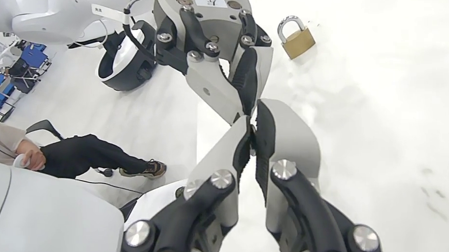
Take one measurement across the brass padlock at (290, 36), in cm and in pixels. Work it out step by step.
True span ≈ 4.1 cm
Endpoints: (281, 42), (307, 28)
Apparent span = √((307 - 281)² + (42 - 28)²) = 30 px
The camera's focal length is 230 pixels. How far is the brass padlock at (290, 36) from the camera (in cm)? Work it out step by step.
Depth = focal length × true span / apparent span = 230 × 4.1 / 30 = 31.4 cm
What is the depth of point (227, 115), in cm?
14.9
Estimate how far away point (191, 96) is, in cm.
182.6
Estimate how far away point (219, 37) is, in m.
0.172
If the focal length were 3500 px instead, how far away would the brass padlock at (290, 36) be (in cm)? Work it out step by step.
Depth = focal length × true span / apparent span = 3500 × 4.1 / 30 = 478.3 cm
